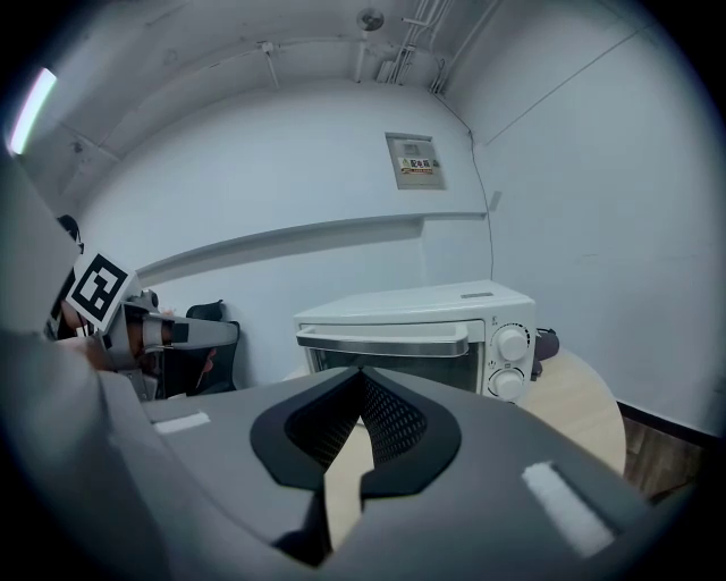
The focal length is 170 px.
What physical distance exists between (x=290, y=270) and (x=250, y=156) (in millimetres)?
951

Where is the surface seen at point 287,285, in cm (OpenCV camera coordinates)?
(-54.7, 0.0, 116.5)

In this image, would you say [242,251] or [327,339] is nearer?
[327,339]

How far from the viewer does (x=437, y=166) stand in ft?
3.908

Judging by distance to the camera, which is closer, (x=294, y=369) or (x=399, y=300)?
(x=399, y=300)

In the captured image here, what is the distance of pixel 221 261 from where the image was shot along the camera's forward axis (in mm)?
1081

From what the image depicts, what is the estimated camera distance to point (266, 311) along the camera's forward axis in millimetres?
1145

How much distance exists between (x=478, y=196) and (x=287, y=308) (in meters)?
1.785

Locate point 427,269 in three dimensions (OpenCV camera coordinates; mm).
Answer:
(484, -122, 1272)

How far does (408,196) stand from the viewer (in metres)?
1.134

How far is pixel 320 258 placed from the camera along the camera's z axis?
1.195m

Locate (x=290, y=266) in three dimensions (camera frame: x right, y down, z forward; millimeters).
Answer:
(-523, -138, 1166)

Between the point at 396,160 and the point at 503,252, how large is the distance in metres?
1.113

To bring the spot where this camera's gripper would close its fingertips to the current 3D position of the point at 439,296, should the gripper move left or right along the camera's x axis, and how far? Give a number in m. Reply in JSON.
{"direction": "right", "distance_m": 0.142}

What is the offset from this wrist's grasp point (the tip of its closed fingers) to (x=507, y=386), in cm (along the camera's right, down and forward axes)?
(19.7, 8.1, 6.2)

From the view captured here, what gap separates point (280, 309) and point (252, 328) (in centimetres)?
27.9

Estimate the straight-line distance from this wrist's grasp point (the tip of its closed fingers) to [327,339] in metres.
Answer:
0.152

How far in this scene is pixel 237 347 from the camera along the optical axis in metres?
1.113

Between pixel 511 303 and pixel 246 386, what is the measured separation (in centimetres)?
169.2

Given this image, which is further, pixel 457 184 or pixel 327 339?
pixel 457 184

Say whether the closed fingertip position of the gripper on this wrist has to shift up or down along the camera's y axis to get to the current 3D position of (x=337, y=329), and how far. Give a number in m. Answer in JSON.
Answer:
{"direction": "down", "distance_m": 0.025}

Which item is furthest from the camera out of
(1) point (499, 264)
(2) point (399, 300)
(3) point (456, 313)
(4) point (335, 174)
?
(1) point (499, 264)

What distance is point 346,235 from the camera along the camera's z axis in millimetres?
1218

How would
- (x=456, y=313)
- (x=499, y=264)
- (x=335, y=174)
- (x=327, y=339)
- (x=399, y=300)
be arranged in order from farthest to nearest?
(x=499, y=264)
(x=335, y=174)
(x=399, y=300)
(x=327, y=339)
(x=456, y=313)

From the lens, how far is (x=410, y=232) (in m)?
1.287

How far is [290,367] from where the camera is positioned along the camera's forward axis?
3.865ft

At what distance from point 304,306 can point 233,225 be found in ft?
2.502
